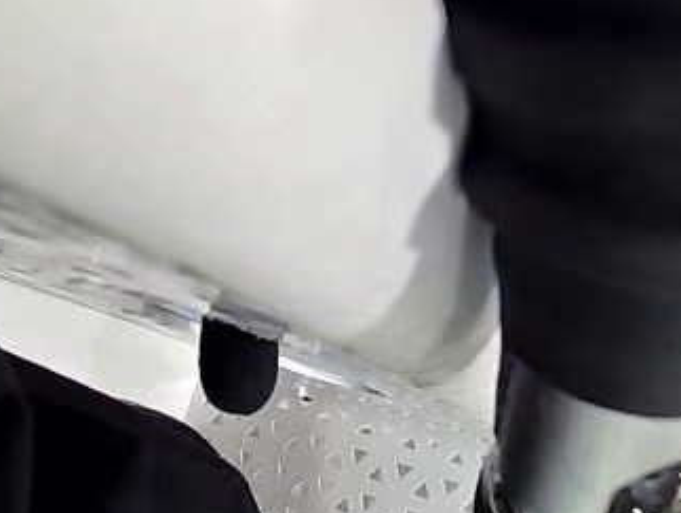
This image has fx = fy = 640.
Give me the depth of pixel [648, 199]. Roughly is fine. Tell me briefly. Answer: The depth is 5 cm.
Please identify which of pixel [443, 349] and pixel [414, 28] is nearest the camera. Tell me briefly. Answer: Pretty sure it's pixel [414, 28].
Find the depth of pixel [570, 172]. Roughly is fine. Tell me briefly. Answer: The camera is 5 cm from pixel [570, 172].
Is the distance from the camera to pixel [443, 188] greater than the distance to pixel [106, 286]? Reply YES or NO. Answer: NO
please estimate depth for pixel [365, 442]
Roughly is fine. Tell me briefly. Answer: Roughly 23 cm from the viewpoint.
